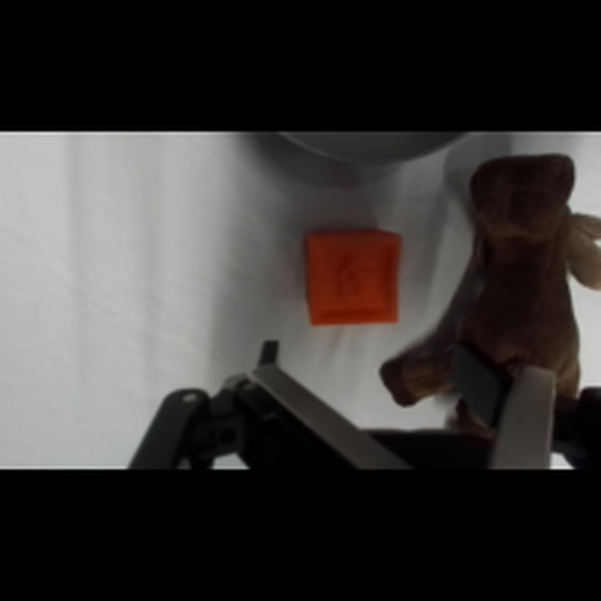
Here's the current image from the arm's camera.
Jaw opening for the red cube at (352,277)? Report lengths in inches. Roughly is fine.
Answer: 2
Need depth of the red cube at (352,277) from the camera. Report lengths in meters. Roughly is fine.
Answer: 0.19
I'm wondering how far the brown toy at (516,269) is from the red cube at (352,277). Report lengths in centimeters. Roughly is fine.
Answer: 11
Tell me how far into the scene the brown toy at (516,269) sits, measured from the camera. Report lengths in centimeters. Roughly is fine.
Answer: 20
